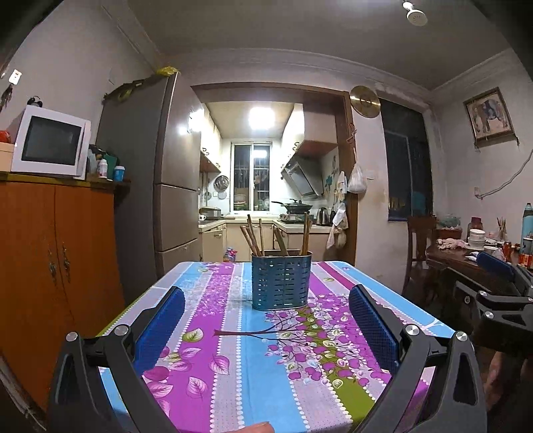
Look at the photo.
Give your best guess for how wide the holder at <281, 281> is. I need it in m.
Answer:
0.139 meters
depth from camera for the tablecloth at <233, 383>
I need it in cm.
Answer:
23.7 centimeters
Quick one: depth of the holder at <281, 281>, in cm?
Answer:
47.8 centimeters
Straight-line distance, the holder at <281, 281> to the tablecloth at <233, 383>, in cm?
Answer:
27.5 centimeters
